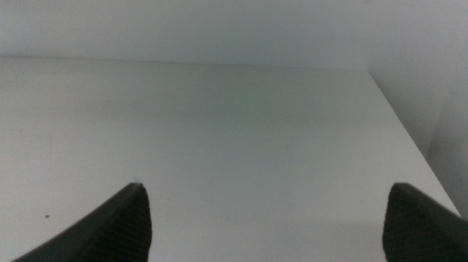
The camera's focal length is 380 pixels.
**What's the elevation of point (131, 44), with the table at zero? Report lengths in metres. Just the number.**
0.033

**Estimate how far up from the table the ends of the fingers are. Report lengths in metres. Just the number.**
0.156

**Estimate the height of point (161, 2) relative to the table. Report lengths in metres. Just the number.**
0.103

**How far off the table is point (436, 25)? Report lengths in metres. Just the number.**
0.084

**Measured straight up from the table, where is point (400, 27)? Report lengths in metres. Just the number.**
0.078

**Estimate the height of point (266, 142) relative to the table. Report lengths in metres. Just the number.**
0.000

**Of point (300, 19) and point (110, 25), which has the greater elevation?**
point (300, 19)

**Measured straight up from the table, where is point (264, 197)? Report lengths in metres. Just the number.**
0.000

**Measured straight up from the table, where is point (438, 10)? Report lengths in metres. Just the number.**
0.107

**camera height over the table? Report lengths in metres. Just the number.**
0.240

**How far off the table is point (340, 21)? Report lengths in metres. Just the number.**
0.084

